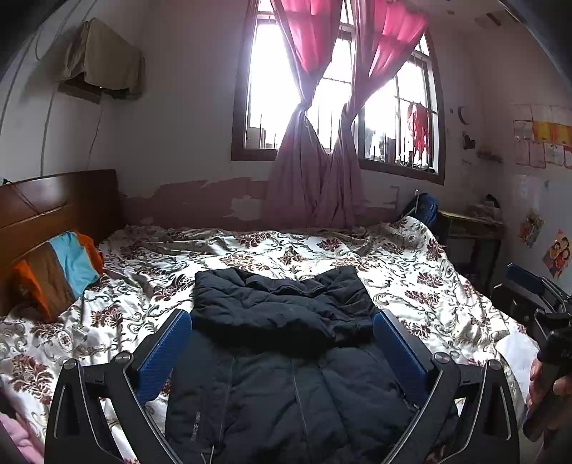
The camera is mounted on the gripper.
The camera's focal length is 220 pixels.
depth of the blue bag: 134.8 cm.
pixel of the small desk: column 468, row 228
real distance point column 196, row 87 to point column 335, row 409: 174.3 cm.
real distance point column 363, row 142 to the dark navy padded jacket near column 286, row 343: 148.4 cm.
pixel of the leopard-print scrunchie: No leopard-print scrunchie visible.
point column 242, row 135 or the flowered bedspread near column 411, row 278 in front: The flowered bedspread near column 411, row 278.
